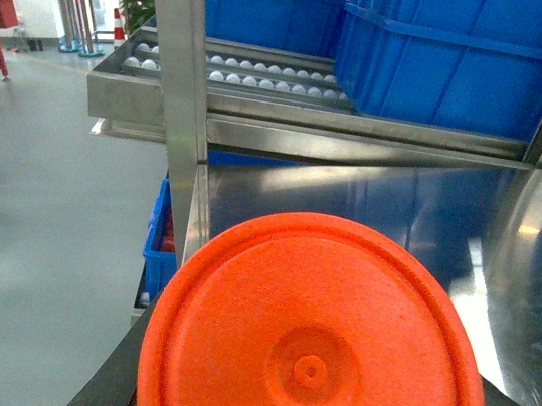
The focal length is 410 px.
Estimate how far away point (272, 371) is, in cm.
6.4
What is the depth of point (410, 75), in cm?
70.0
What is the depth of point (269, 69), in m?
1.011
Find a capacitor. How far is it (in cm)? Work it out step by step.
Location: (310, 336)
Opposite edges: (147, 329), (463, 329)
Size in the image = 463 - 147 = 316 px
Real size ≈ 5.0 cm
Distance from the camera = focal length × real size / size in the image = 410 × 5.0 / 316 = 6.5 cm
